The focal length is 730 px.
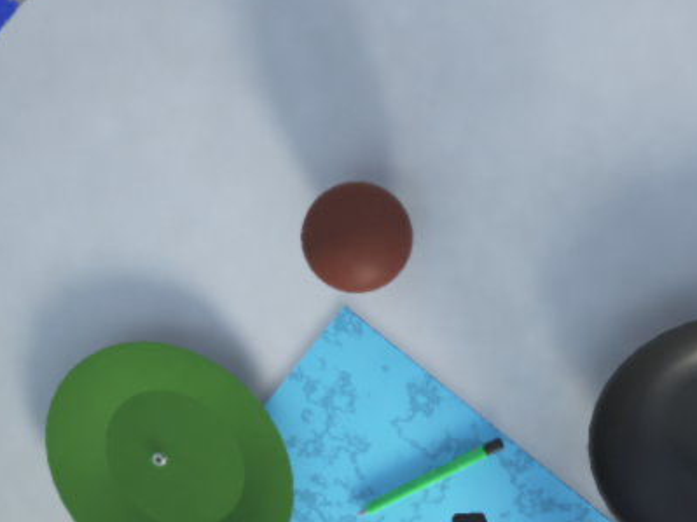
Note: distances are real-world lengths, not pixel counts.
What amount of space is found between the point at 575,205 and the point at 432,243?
0.099m

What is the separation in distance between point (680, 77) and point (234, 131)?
29.7cm

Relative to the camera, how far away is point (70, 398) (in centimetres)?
60.6

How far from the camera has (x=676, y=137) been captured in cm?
45.1

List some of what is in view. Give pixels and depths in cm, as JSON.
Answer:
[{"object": "ball", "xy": [357, 236], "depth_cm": 44.7}, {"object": "plate", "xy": [203, 475], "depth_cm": 60.5}, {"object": "pen", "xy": [434, 477], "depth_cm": 54.4}]

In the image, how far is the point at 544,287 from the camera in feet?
1.632

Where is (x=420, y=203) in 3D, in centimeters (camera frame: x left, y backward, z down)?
(-5.0, -50.5, -4.0)

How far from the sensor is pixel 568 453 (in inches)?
20.61

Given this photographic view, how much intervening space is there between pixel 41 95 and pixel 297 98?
0.207m

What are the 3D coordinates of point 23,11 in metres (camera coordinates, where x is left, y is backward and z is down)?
(0.243, -0.547, -0.187)

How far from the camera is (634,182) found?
465mm

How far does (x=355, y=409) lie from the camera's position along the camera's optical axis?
1.827 feet

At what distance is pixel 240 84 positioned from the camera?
51.7 centimetres

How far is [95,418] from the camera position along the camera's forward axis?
614 millimetres
